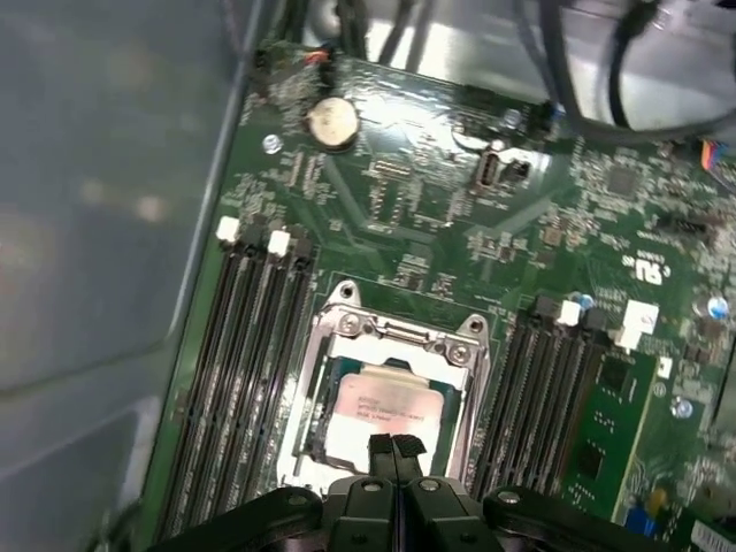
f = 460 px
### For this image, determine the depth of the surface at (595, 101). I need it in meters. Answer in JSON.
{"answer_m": 0.202}

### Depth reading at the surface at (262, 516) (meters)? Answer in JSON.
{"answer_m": 0.096}

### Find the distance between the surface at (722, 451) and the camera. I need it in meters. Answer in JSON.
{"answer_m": 0.190}

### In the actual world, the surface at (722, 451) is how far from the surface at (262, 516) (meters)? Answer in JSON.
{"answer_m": 0.197}

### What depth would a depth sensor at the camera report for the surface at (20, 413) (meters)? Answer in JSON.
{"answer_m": 0.111}

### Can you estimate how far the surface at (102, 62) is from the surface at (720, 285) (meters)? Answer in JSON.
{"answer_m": 0.233}

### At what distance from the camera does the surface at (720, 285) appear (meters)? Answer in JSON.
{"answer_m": 0.189}

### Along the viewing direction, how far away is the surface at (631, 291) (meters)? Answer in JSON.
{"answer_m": 0.190}

